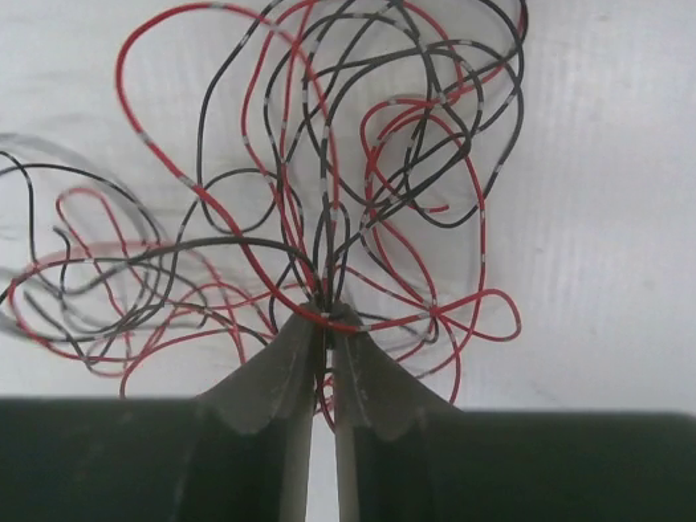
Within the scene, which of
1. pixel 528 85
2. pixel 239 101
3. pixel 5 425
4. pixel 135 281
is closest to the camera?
pixel 5 425

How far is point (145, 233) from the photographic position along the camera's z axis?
0.208 meters

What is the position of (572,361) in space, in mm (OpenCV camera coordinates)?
(80, 35, 188)

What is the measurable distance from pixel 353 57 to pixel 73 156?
12.0 cm

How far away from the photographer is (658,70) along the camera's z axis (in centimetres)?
15.2

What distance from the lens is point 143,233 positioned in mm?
208

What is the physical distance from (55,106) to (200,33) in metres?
0.070

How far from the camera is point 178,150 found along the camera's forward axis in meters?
0.193

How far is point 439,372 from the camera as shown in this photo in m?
0.201

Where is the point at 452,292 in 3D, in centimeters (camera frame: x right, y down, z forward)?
(3.8, 1.1, 18.8)

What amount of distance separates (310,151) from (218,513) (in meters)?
0.152

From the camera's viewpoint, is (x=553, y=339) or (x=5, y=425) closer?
(x=5, y=425)

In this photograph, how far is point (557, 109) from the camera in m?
0.161

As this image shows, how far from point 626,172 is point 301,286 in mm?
116

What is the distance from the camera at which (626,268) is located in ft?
0.569

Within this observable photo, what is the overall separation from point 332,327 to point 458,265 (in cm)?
7.5

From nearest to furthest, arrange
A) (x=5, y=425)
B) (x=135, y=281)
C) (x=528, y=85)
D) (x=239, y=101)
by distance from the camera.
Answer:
(x=5, y=425) < (x=528, y=85) < (x=239, y=101) < (x=135, y=281)

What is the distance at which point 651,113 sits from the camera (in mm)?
156

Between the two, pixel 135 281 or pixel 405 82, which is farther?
pixel 135 281

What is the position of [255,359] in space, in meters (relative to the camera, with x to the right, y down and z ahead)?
(-0.018, 0.019, 0.101)

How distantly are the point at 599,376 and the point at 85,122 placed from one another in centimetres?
21.5

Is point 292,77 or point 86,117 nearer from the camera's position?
point 292,77

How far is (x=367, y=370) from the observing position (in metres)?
0.095
